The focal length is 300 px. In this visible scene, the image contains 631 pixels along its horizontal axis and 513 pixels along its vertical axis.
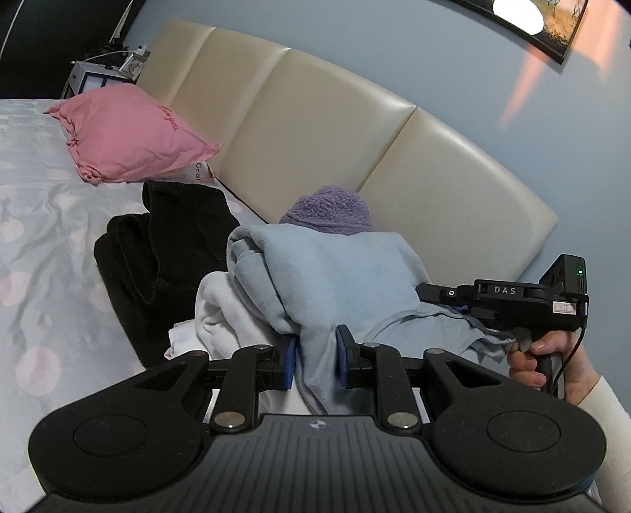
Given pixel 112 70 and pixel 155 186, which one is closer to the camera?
pixel 155 186

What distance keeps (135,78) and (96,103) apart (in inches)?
27.31

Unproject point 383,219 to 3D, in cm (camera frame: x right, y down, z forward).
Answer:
(17.8, -11.5, 76.7)

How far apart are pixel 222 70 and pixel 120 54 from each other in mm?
1247

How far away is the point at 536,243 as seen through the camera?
58.8 cm

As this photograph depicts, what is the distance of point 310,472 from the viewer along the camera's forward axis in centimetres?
4.6

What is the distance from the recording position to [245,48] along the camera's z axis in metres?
0.854

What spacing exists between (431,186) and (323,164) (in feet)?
1.009

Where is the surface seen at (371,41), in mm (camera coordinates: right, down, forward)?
(174, -707, 737)

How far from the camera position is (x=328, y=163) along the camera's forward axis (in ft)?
2.623

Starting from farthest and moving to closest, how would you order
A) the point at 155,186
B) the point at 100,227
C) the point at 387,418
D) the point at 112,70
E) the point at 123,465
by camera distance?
the point at 112,70
the point at 100,227
the point at 155,186
the point at 387,418
the point at 123,465

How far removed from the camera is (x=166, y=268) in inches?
11.70

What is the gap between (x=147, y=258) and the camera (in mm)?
316

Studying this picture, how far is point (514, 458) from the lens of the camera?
0.040 meters

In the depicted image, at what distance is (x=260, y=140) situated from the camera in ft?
2.914

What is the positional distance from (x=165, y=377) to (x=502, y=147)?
2.849 ft

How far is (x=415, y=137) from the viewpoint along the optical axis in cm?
68.5

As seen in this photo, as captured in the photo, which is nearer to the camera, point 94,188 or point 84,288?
point 84,288

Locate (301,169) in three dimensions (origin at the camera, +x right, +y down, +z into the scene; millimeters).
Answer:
(-47, -274, 840)

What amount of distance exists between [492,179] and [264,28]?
101.1 cm

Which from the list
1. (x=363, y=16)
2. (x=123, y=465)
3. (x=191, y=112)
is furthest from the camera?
(x=191, y=112)

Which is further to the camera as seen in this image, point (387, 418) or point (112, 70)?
point (112, 70)

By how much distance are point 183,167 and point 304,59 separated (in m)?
0.508
